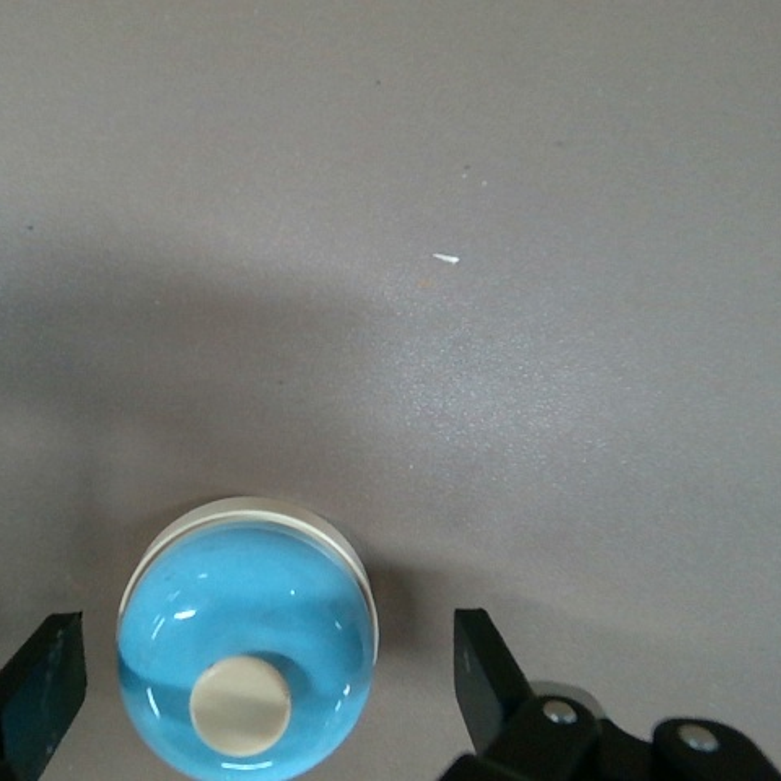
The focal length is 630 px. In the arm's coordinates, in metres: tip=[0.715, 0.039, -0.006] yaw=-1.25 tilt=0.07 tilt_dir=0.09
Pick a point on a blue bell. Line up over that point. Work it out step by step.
Blue bell: pixel (249, 635)
Where the gripper would land: (267, 622)
Gap right in the picture ≈ -0.002 m
Gap up in the picture ≈ 0.012 m, ignoring height (the point only appears below the landing spot because of the viewpoint)
Picture right, in the arm's axes = (cos(yaw), sin(yaw)) = (cos(-1.25), sin(-1.25)) = (0.315, -0.949)
Picture up, in the arm's axes = (-sin(yaw), cos(yaw)) = (0.949, 0.315)
Move = gap right · picture right + gap up · picture up = -0.002 · (0.315, -0.949) + 0.012 · (0.949, 0.315) = (0.011, 0.006) m
Goal = tip + move = (0.715, 0.039) + (0.011, 0.006) = (0.726, 0.045) m
Distance to move = √(0.011² + 0.006²) = 0.013 m
Already lined up (within 0.02 m)? 0.013 < 0.02, so yes
